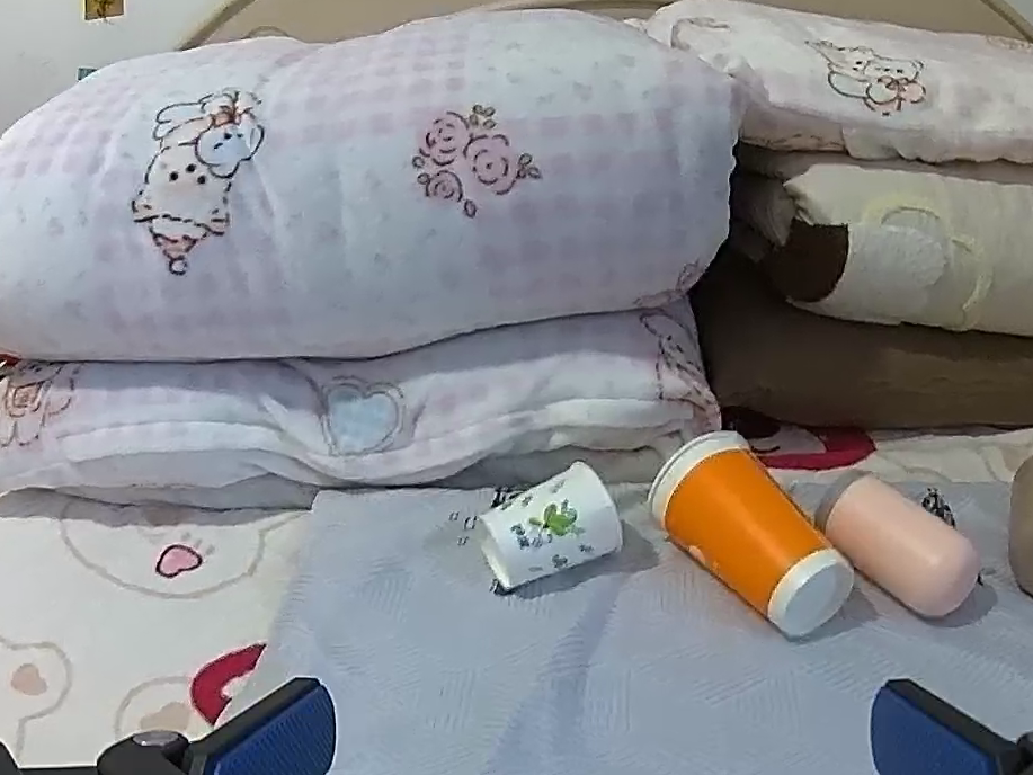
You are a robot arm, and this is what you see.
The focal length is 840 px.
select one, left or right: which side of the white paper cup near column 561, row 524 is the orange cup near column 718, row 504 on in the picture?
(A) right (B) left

(A)

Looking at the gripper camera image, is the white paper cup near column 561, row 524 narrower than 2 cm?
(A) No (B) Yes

(A)

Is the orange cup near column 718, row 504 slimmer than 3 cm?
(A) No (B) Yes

(A)

